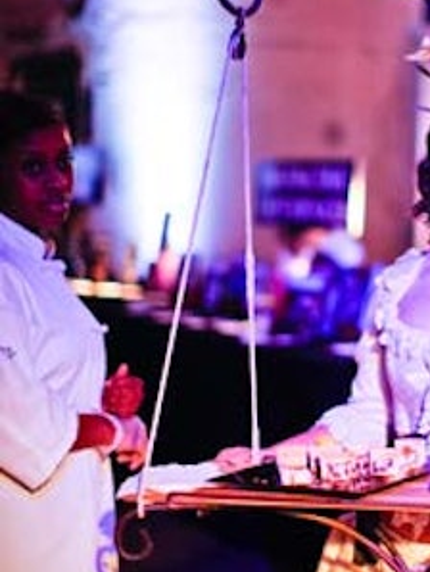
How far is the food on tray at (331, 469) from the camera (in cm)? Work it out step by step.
Opposite edges: (251, 468), (429, 454)
Physical size ≈ 32.9 cm
Apparent size = √((429 - 251)² + (468 - 454)²) = 179 px
Focal length ≈ 1800 px
Distance = focal length · physical size / apparent size = 1800 · 32.9 / 179 = 330.8 cm
